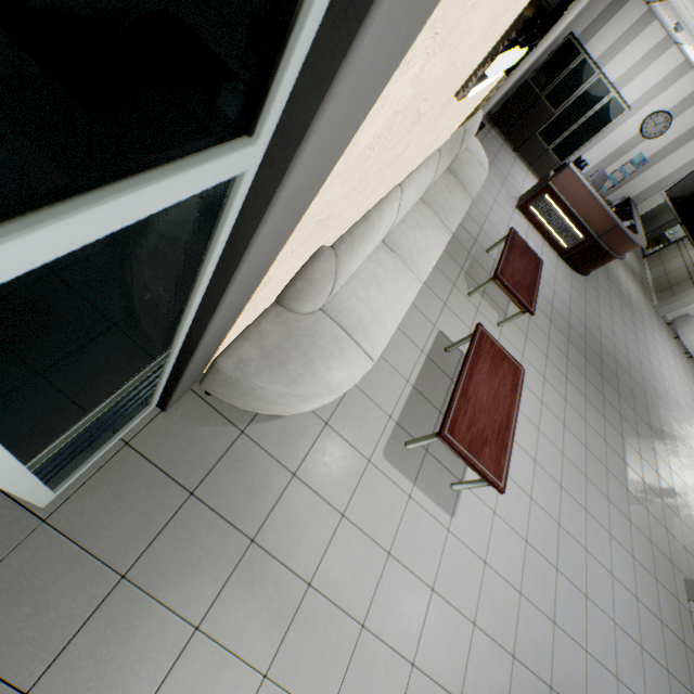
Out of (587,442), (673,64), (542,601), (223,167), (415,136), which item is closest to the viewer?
(223,167)

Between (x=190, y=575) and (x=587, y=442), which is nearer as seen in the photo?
(x=190, y=575)

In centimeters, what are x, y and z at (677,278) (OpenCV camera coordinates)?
(1047, -218, 1101)

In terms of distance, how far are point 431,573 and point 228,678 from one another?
1646 mm

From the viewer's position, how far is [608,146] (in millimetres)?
8898

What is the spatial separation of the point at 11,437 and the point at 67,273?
62cm

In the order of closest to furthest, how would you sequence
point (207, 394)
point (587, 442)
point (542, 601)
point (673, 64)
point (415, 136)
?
point (415, 136) → point (207, 394) → point (542, 601) → point (587, 442) → point (673, 64)

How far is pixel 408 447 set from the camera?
3.22 metres

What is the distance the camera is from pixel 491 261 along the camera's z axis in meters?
5.90

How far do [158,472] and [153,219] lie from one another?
6.41 ft

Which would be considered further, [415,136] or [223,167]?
[415,136]

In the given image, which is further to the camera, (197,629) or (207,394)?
(207,394)

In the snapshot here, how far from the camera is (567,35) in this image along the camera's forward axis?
25.1 feet

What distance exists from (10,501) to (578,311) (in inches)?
337

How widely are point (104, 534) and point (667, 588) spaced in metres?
6.68

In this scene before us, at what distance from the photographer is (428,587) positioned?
9.18ft

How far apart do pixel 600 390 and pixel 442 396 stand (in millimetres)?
4114

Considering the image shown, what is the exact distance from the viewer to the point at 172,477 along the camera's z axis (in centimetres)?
217

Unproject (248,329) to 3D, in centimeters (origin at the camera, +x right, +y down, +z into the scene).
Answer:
(-62, -11, 218)

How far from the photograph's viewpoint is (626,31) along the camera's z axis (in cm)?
761

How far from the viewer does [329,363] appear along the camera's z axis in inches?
93.3

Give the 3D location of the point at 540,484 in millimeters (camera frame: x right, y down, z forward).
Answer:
(2303, 1632, 4129)

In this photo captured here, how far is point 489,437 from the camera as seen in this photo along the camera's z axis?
3.13 m
